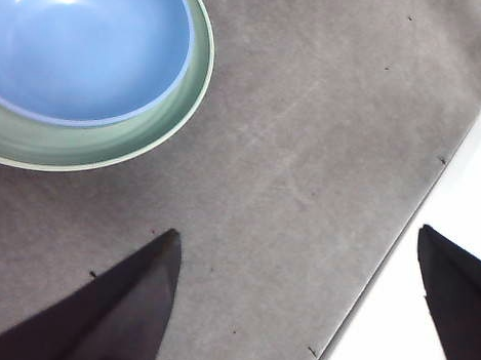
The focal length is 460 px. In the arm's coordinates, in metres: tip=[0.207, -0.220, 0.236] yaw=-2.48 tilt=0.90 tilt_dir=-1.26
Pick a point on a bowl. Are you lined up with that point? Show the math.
Bowl: pixel (73, 21)
Spot straight below the gripper: (170, 317)
Offset right in the picture ~ -0.093 m
Offset up in the picture ~ 0.184 m
Picture right, in the arm's axes = (cos(yaw), sin(yaw)) = (cos(-2.48), sin(-2.48)) = (-0.789, -0.614)
Picture up, in the arm's axes = (-sin(yaw), cos(yaw)) = (0.614, -0.789)
Move = offset right * picture right + offset up * picture up = -0.093 * (-0.789, -0.614) + 0.184 * (0.614, -0.789) = (0.186, -0.088) m
Target = tip + move = (0.207, -0.220) + (0.186, -0.088) = (0.393, -0.308) m
Length of the move = sqrt(0.186**2 + (-0.088)**2) = 0.206 m
Lined up (within 0.02 m)? 0.206 >= 0.02, so no
